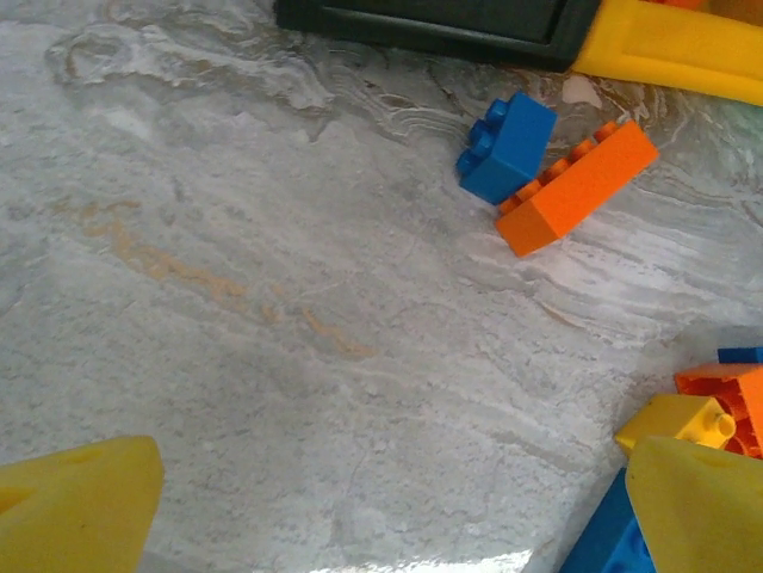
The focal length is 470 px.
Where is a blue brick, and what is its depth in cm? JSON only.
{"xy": [507, 146], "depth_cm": 17.5}
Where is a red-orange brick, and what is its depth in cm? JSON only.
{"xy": [578, 184], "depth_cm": 18.0}
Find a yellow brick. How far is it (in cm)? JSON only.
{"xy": [678, 420], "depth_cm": 18.3}
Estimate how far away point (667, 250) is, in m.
0.224
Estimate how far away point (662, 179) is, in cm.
23.1
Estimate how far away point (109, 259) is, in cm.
16.4
